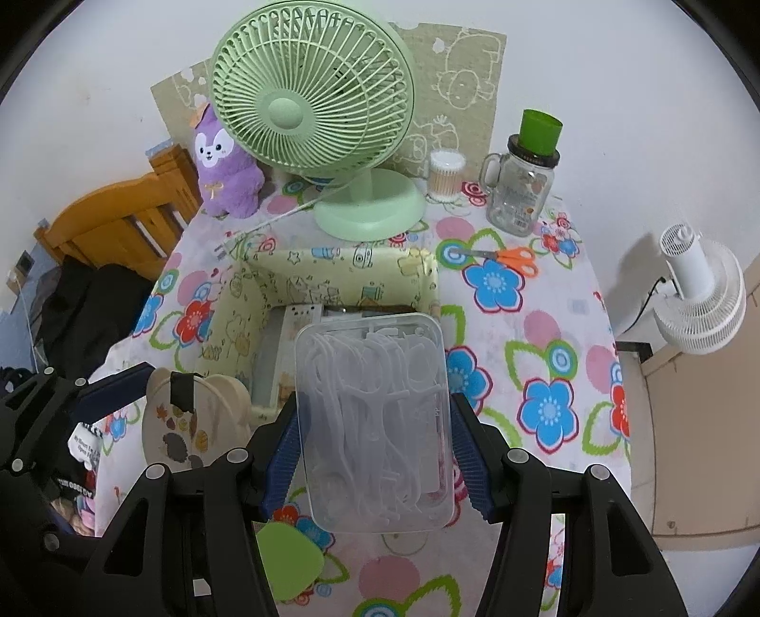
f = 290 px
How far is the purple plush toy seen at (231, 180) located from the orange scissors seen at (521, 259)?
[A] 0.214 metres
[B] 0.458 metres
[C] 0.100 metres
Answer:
[B]
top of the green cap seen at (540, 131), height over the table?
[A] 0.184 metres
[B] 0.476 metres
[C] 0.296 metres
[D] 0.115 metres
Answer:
[A]
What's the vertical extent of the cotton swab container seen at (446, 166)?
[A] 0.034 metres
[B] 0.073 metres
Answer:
[B]
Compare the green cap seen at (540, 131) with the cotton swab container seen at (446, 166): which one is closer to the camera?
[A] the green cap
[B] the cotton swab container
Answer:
[A]
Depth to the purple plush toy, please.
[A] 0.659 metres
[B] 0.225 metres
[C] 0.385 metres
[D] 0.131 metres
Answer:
[C]
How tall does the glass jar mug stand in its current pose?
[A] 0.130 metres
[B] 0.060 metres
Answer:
[A]
